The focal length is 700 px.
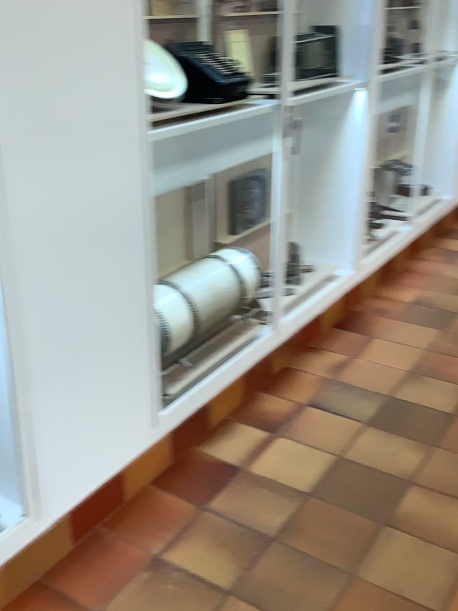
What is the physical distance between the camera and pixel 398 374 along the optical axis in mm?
3081

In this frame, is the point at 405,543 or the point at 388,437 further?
the point at 388,437

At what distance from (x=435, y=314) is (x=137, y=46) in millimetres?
2342

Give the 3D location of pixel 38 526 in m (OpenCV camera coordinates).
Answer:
(-0.54, 0.63, 2.01)

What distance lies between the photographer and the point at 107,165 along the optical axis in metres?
1.96

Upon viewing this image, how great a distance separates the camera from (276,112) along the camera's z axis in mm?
3197

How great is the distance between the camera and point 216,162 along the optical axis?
2.97 meters

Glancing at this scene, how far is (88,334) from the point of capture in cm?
199

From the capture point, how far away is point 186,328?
2.64m

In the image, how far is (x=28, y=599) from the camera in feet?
6.29

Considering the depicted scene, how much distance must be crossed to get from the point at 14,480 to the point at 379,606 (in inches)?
41.1

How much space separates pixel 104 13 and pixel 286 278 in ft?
6.85

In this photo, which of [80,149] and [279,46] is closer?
[80,149]

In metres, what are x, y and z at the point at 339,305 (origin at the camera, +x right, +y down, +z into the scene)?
(0.58, 0.00, 3.72)

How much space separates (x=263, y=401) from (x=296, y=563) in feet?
2.91

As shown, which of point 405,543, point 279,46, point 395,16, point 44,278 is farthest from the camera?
point 395,16

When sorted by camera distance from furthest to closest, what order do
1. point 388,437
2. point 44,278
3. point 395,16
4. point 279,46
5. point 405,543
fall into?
point 395,16 → point 279,46 → point 388,437 → point 405,543 → point 44,278

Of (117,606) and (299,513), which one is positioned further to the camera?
(299,513)

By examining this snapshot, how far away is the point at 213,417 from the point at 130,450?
527 mm

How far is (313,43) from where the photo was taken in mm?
3228

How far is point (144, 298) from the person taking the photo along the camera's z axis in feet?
7.02

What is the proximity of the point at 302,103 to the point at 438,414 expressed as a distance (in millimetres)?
1588

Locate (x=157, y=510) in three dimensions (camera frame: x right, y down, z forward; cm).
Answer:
(-23, 65, 225)
